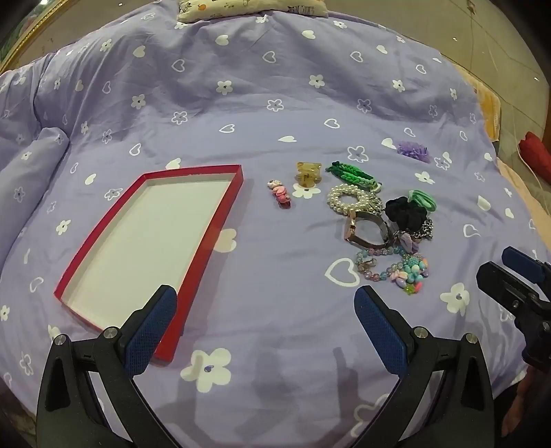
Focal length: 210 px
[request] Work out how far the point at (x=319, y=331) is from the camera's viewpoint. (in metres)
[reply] The estimated depth of the point at (x=319, y=331) from the camera is 0.161m.
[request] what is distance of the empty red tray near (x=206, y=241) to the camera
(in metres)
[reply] The empty red tray near (x=206, y=241) has a depth from the camera of 0.224m.
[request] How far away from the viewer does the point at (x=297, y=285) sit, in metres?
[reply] Seen from the camera, the point at (x=297, y=285) lies at a depth of 0.201m.
